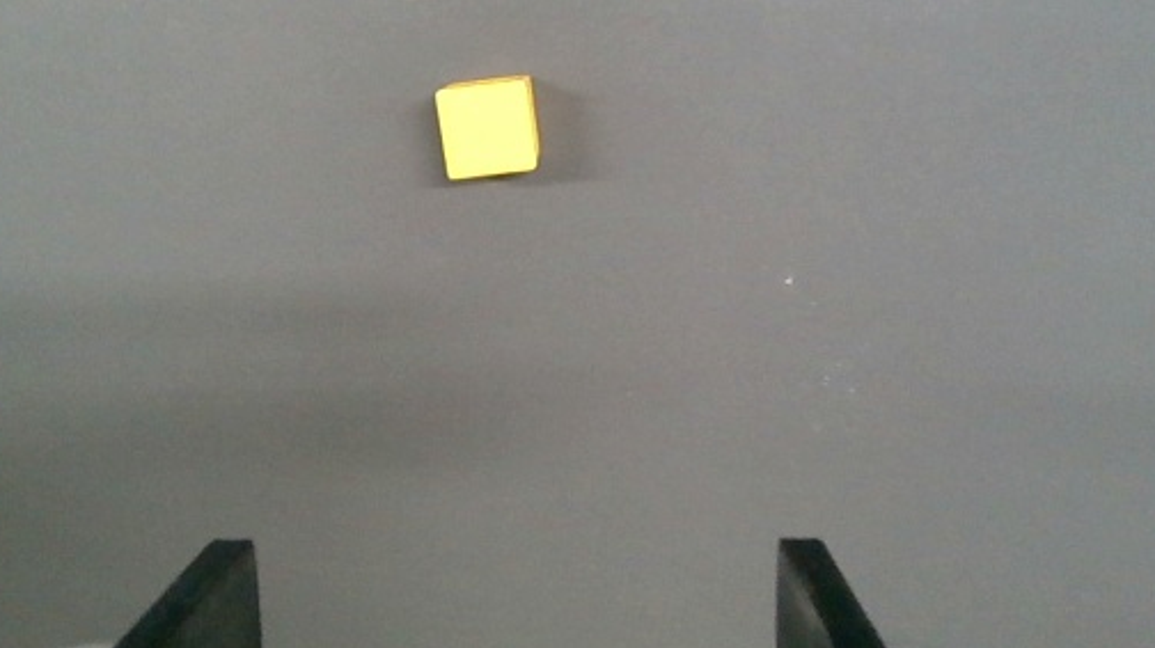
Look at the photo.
[request] Would you mind estimating how wide the block @ (489, 115) is, in mm?
[reply] 52
[request] Along the viewing direction, how far away is the block @ (489, 115), in mm?
[reply] 492
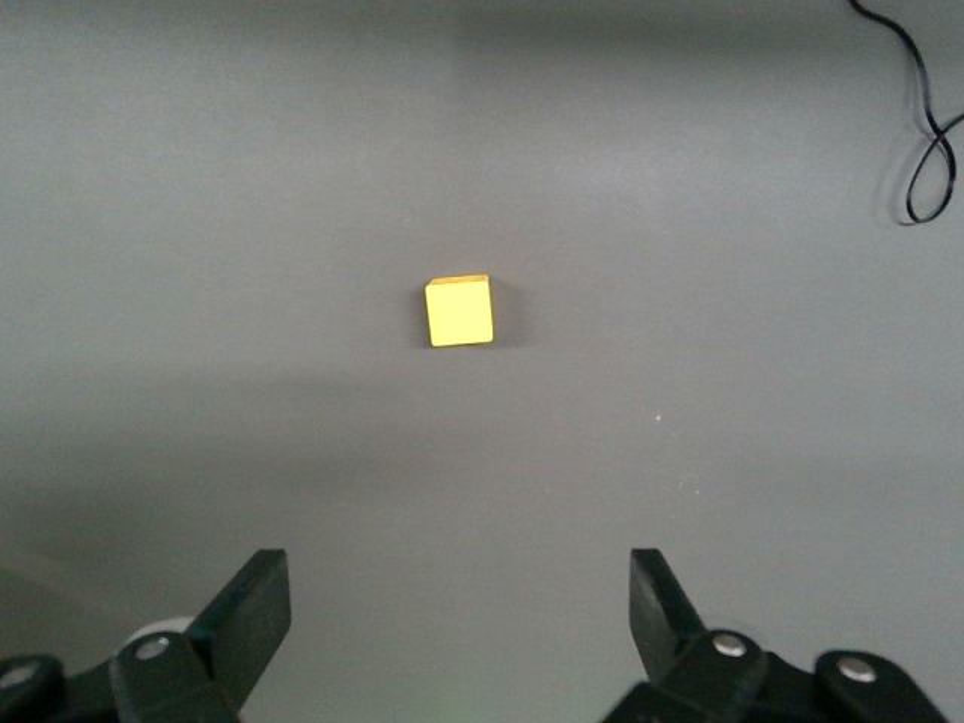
[request] Along the viewing direction, how far away is the block @ (457, 300), in mm?
[reply] 472
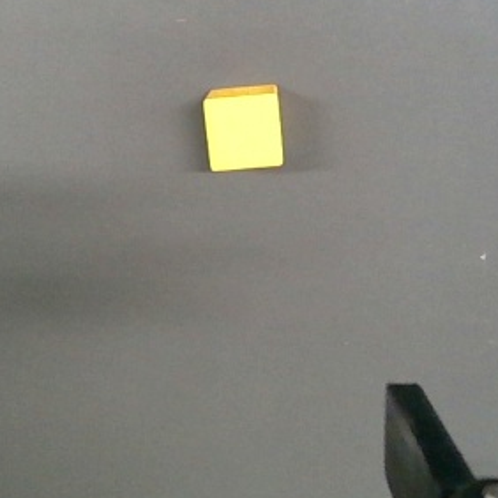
[request] Along the viewing direction, how far away is the block @ (241, 115), in mm?
[reply] 462
